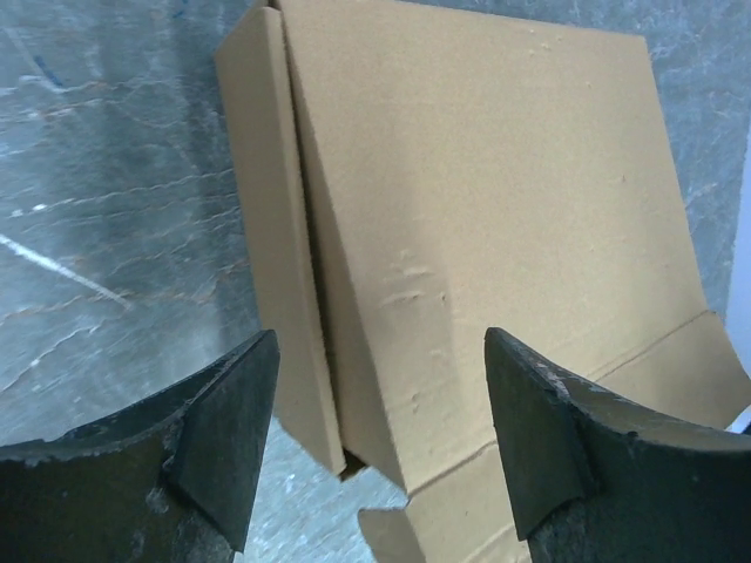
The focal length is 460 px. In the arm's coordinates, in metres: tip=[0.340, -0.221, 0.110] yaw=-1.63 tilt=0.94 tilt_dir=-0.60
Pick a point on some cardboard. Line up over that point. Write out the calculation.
Cardboard: pixel (481, 157)
Spot straight below the gripper: (346, 330)
Error right in the image ≈ 0.071 m
Error up in the image ≈ 0.066 m
Image right, in the arm's axes = (cos(yaw), sin(yaw)) = (cos(-1.63), sin(-1.63)) = (-0.059, -0.998)
Image up, in the arm's axes = (-sin(yaw), cos(yaw)) = (0.998, -0.059)
Move = error right * image right + error up * image up = 0.071 * (-0.059, -0.998) + 0.066 * (0.998, -0.059) = (0.062, -0.075) m
Goal = tip + move = (0.340, -0.221) + (0.062, -0.075) = (0.402, -0.296) m
Length of the move = sqrt(0.062^2 + (-0.075)^2) = 0.097 m
Already lined up (within 0.02 m)? 0.097 >= 0.02, so no
